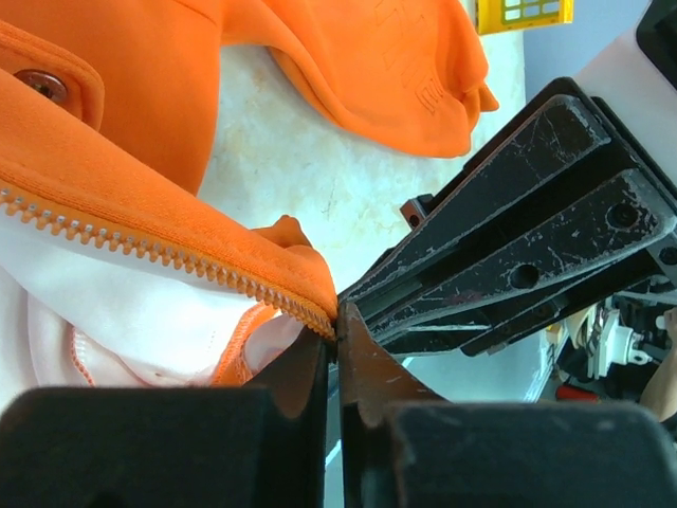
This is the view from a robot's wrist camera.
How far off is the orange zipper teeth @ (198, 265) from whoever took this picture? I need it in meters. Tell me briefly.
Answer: Seen from the camera, the orange zipper teeth @ (198, 265) lies at a depth of 0.118 meters.
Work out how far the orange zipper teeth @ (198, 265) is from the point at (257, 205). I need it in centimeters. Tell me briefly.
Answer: The orange zipper teeth @ (198, 265) and the point at (257, 205) sit about 21.9 centimeters from each other.
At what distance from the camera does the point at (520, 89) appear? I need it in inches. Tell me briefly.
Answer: From the lens, the point at (520, 89) is about 27.3 inches away.
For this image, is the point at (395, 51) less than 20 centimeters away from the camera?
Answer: No.
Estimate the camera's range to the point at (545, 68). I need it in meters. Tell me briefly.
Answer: The point at (545, 68) lies at roughly 0.728 meters from the camera.
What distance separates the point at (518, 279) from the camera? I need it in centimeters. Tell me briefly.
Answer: The point at (518, 279) has a depth from the camera of 14.9 centimeters.
